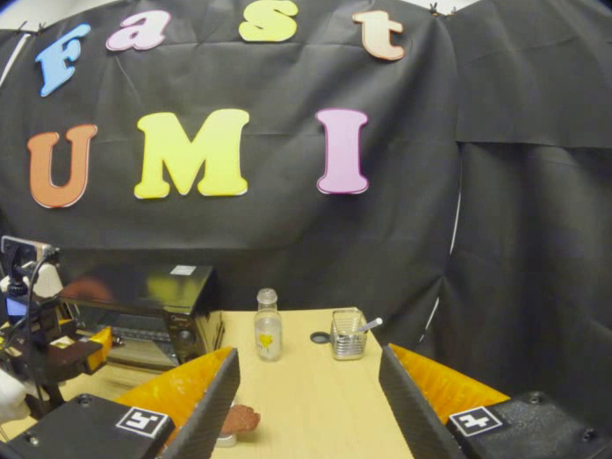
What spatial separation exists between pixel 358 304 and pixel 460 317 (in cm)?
39.8

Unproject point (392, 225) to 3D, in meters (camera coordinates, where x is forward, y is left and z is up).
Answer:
(0.936, -0.300, 0.016)

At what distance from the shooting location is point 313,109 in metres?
0.828

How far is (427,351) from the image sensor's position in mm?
1040

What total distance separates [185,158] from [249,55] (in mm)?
452

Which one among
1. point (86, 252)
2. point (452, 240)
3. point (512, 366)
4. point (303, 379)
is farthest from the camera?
point (452, 240)

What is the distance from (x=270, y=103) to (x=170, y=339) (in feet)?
2.600

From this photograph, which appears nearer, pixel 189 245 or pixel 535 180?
pixel 535 180

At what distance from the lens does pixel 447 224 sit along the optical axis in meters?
0.954

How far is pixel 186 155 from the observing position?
79.6 cm

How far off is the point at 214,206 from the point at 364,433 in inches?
30.94

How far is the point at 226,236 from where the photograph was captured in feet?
2.824

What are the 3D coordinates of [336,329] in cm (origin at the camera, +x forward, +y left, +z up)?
(61.2, -7.2, -26.3)

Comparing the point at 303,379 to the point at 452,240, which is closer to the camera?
the point at 303,379

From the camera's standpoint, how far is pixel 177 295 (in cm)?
50.6

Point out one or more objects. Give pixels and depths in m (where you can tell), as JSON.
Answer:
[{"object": "wire basket", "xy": [347, 333]}, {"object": "oven", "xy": [154, 307], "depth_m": 0.442}, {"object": "food", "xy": [241, 419]}, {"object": "glass bottle", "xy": [268, 329]}, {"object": "wooden table", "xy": [320, 439], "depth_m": 0.350}]

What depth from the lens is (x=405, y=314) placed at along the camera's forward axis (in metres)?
1.027

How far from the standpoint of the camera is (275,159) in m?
0.841
